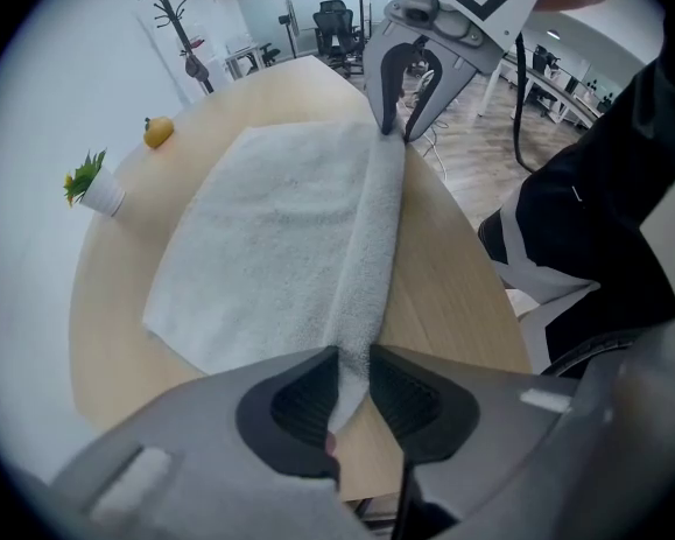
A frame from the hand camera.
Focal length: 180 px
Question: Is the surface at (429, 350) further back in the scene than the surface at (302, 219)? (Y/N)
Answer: N

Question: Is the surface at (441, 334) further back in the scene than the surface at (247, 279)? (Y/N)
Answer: N

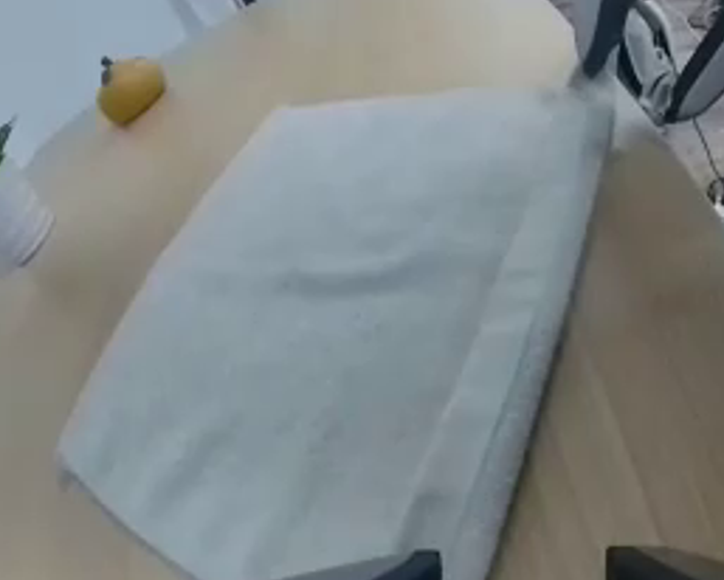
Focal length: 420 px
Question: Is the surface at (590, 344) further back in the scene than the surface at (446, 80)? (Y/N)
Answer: N

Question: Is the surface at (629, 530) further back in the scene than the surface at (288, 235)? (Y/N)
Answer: N

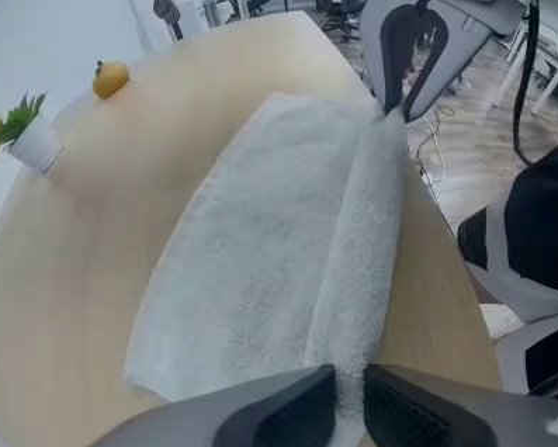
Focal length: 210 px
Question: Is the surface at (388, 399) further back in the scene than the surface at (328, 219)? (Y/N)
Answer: N

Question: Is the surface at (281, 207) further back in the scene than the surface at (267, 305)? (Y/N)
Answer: Y

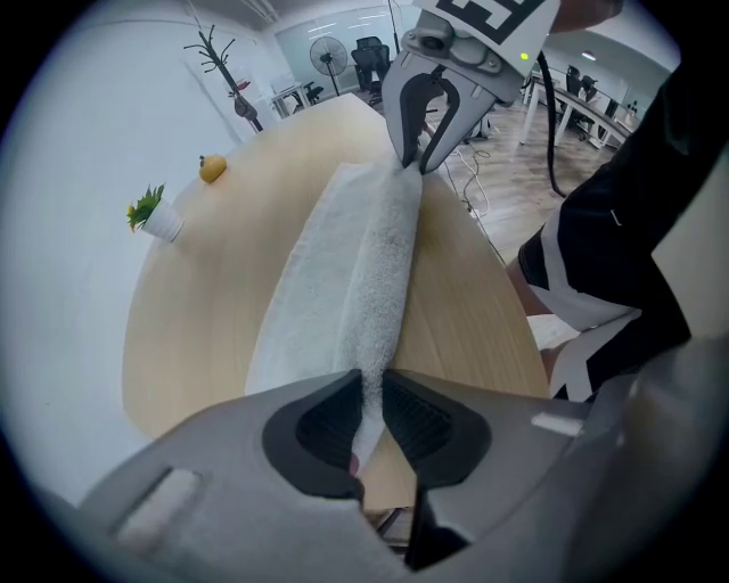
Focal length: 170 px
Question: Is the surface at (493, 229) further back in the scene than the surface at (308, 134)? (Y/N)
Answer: Y

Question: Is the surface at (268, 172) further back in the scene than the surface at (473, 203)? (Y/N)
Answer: N

